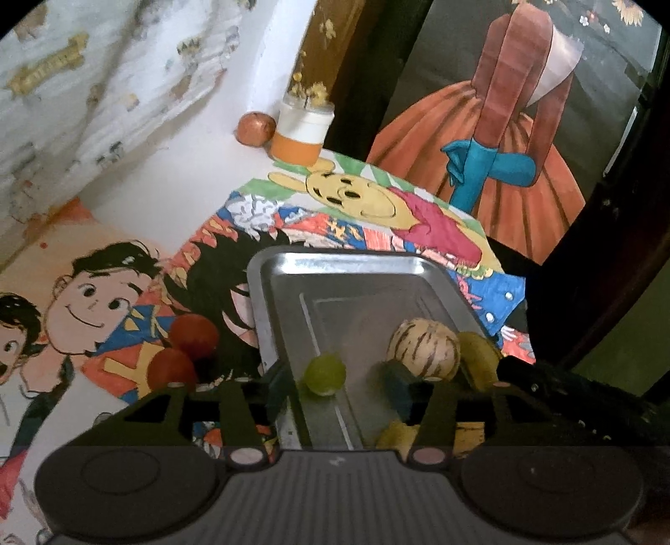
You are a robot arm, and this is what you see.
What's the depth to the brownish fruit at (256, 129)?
17.4 in.
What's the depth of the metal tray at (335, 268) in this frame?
11.3 in.
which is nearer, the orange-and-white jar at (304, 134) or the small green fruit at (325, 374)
The small green fruit.
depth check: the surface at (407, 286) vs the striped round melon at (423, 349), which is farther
The surface at (407, 286).
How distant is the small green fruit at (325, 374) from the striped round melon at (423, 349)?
2.5 in.
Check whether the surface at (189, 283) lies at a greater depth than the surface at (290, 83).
No.
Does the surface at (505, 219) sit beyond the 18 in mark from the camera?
Yes.
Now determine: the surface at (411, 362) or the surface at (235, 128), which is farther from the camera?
The surface at (235, 128).
